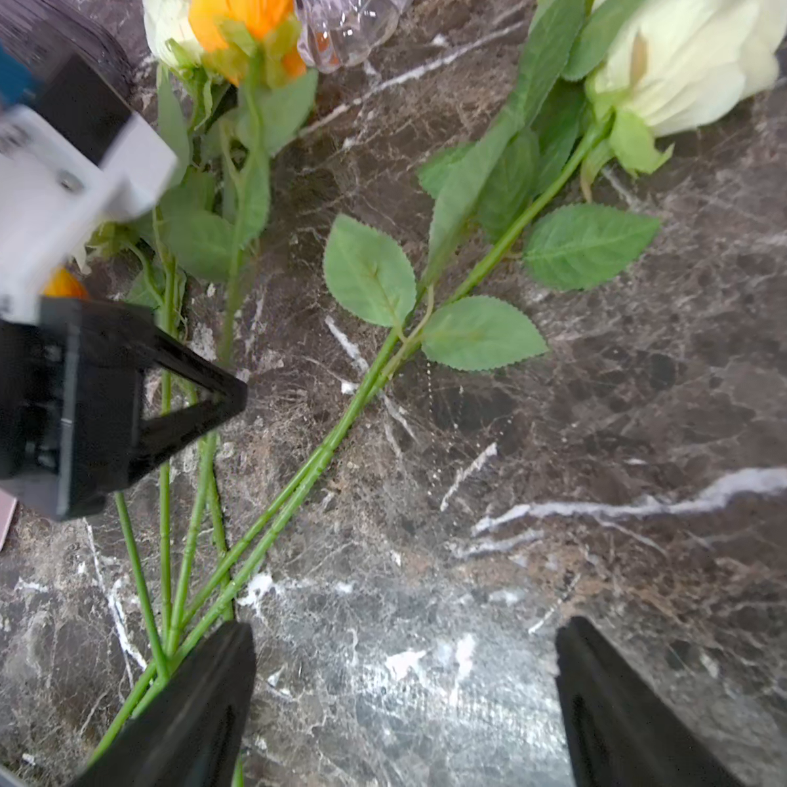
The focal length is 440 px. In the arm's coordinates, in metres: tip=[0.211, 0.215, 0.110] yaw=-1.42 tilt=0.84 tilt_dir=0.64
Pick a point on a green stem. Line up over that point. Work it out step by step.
Green stem: at (159, 651)
Spot straight below the gripper: (513, 584)
Error right in the picture ~ -0.202 m
Error up in the picture ~ -0.047 m
Picture right, in the arm's axes = (cos(yaw), sin(yaw)) = (cos(-1.42), sin(-1.42)) = (0.150, -0.989)
Picture up, in the arm's axes = (-sin(yaw), cos(yaw)) = (0.989, 0.150)
Move = error right * picture right + error up * picture up = -0.202 * (0.150, -0.989) + (-0.047) * (0.989, 0.150) = (-0.077, 0.193) m
New position = tip + move = (0.211, 0.215) + (-0.077, 0.193) = (0.134, 0.408) m
Distance to move = sqrt((-0.077)**2 + 0.193**2) = 0.208 m
Lined up to begin with (within 0.02 m)? 0.208 >= 0.02, so no
